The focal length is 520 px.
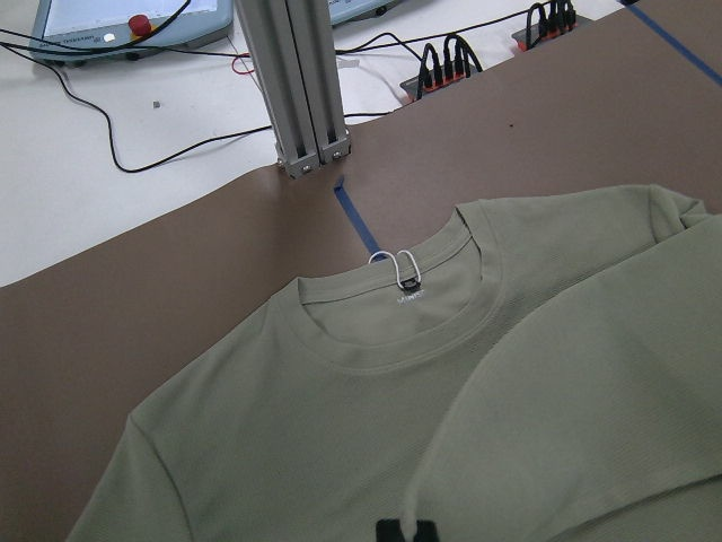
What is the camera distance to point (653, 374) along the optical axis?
393mm

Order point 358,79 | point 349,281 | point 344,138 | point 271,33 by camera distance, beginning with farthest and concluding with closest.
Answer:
point 358,79, point 344,138, point 349,281, point 271,33

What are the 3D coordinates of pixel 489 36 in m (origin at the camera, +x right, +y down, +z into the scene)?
(0.179, -0.328, 0.736)

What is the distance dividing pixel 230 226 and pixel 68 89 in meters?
0.450

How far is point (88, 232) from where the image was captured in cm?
62.7

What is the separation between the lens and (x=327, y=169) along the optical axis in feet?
1.671

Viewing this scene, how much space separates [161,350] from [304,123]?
22.6cm

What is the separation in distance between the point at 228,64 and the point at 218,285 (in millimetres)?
428

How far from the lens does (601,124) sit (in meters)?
0.514

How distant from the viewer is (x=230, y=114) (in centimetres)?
70.5

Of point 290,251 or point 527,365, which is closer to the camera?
point 527,365

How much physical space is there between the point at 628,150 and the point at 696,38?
0.603ft

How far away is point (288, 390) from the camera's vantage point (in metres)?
0.410

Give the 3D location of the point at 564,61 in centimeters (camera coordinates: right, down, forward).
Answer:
(21.6, -22.2, 55.8)

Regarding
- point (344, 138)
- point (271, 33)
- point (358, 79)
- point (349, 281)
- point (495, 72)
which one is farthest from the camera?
point (358, 79)

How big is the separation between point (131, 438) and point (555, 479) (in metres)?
0.313

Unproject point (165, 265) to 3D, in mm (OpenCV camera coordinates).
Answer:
(-178, -3, 472)

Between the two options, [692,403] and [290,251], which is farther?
[290,251]

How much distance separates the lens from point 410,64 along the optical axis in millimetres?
725

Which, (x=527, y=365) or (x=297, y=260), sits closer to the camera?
(x=527, y=365)

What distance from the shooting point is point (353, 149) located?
0.519 metres

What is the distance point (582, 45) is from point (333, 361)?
0.438m

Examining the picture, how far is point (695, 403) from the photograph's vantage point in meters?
0.381
